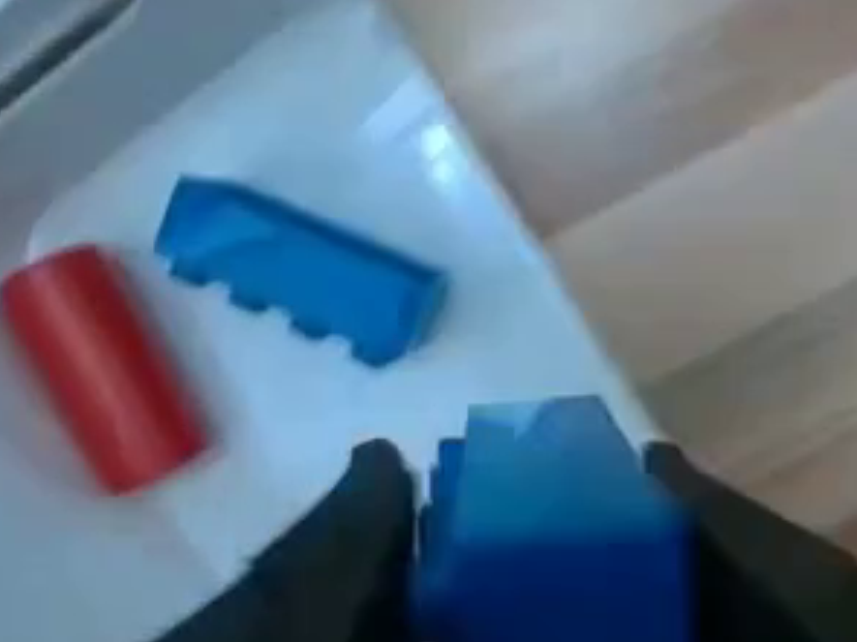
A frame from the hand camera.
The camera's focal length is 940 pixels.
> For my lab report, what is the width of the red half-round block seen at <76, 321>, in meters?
0.029m
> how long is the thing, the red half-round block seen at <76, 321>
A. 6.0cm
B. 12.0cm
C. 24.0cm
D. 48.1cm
A
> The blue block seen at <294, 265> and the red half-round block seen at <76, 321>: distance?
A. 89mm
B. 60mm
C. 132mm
B
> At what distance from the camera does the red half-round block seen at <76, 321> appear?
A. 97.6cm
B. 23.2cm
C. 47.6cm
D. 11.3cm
B
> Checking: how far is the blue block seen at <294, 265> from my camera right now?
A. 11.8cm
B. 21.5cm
B
